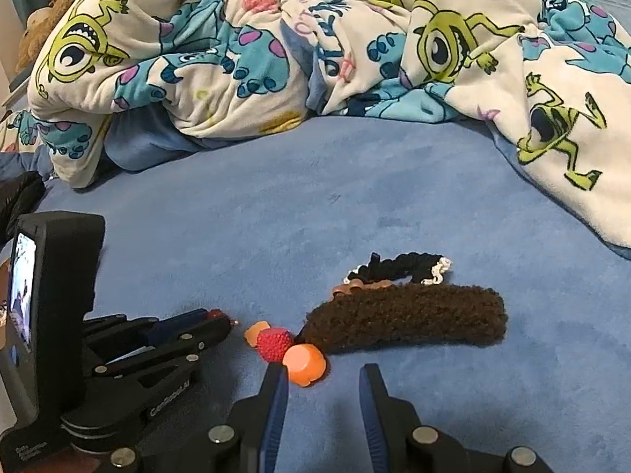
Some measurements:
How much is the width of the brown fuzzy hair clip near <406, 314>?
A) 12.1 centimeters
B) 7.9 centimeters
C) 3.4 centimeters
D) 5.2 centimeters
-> C
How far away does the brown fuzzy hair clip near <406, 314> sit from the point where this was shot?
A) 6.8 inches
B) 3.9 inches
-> A
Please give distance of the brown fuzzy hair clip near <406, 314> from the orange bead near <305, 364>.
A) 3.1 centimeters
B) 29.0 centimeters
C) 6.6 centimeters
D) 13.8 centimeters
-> C
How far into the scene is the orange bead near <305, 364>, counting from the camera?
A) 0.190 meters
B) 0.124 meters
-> A
